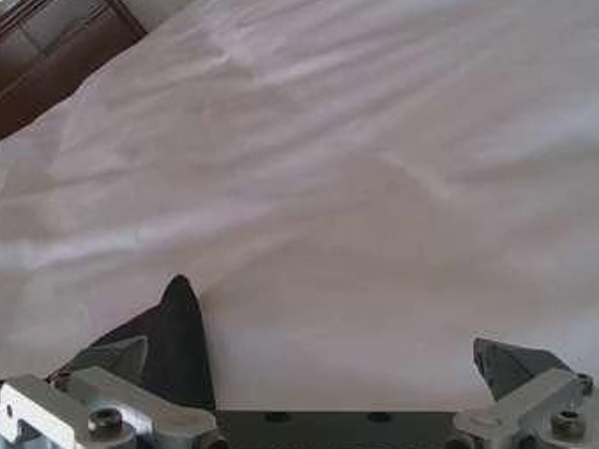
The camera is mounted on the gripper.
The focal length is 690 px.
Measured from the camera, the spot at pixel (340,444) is 13 cm away.
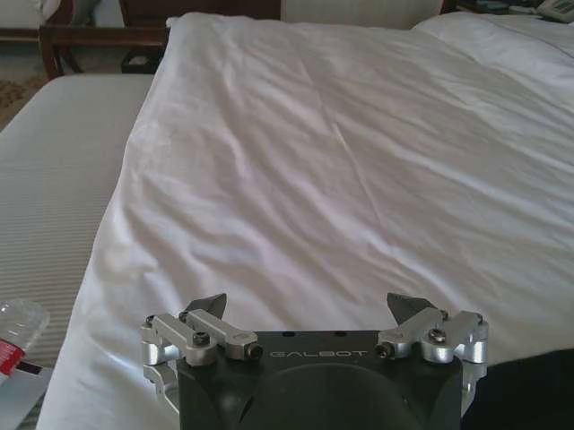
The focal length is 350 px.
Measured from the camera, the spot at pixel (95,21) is 283 cm away.
